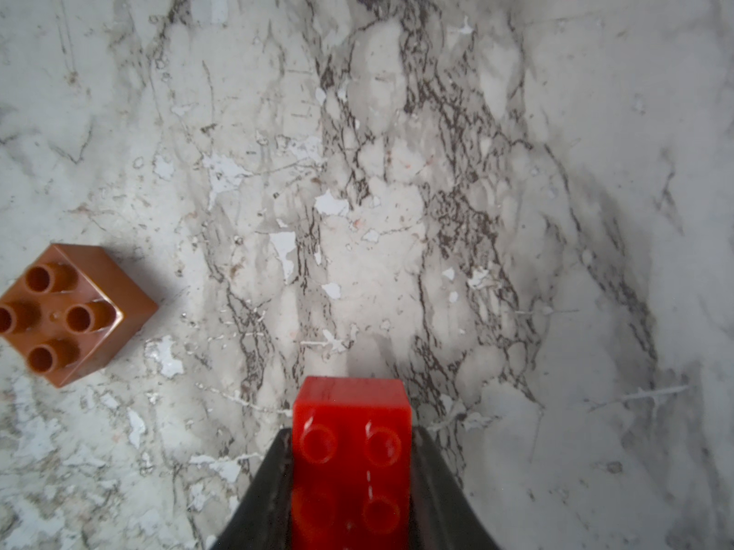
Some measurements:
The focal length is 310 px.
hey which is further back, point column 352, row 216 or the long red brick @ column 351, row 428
Point column 352, row 216.
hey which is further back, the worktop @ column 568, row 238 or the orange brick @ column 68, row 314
The worktop.
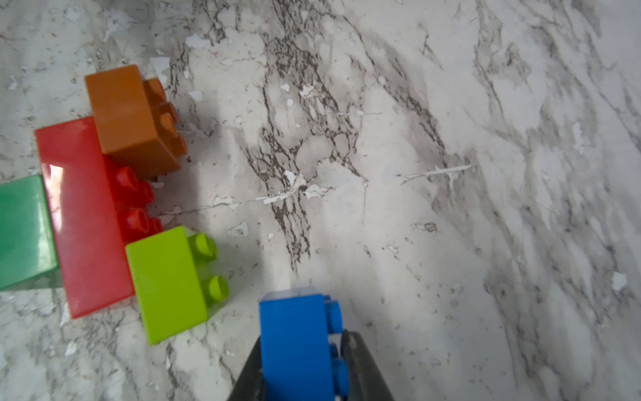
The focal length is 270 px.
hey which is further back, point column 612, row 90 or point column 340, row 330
Point column 612, row 90.
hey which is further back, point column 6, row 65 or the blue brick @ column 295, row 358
Point column 6, row 65.
